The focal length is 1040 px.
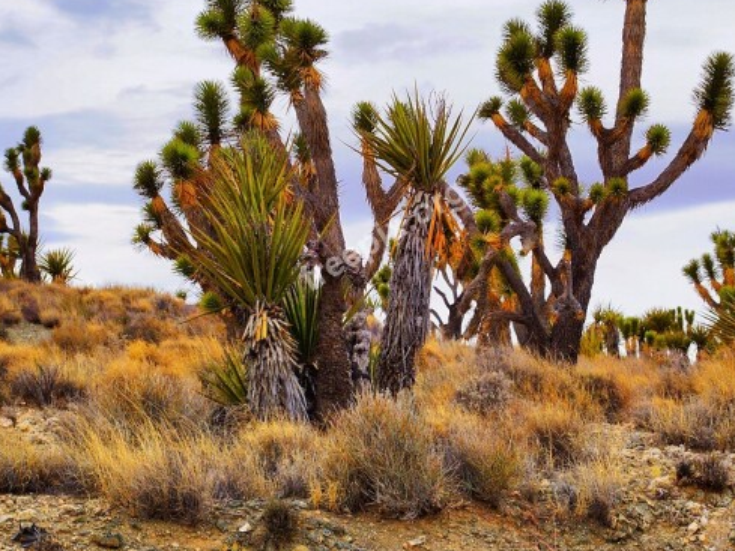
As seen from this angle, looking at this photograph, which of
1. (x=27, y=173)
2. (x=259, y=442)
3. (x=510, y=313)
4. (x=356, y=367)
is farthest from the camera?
(x=27, y=173)

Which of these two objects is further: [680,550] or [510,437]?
[510,437]

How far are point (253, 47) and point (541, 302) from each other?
8.74m

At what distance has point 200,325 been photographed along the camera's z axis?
76.8ft

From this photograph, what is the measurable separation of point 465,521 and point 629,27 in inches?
535

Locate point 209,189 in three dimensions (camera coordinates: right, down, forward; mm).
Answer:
(-1927, -1048, 12872)

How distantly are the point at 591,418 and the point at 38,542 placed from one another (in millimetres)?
6955

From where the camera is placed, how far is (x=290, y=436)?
9832 mm

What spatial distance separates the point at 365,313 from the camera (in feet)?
43.0

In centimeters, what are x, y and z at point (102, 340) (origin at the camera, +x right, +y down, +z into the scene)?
(-511, 125, 2043)

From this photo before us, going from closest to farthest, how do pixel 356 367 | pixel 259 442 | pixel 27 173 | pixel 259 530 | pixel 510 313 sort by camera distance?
pixel 259 530, pixel 259 442, pixel 356 367, pixel 510 313, pixel 27 173

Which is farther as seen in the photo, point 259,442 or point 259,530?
point 259,442

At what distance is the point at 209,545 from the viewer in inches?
304

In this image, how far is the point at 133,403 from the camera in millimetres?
11442

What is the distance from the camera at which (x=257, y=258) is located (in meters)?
11.2

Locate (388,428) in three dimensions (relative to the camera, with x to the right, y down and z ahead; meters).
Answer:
(0.18, 1.28, 8.66)

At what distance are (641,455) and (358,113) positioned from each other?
6042mm

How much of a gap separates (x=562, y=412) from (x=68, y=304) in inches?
661

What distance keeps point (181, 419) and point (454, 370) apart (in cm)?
515

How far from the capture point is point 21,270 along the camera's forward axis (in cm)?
3190

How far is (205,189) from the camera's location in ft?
46.1

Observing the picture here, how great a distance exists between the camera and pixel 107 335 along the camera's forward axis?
20755mm

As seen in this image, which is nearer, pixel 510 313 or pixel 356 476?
pixel 356 476
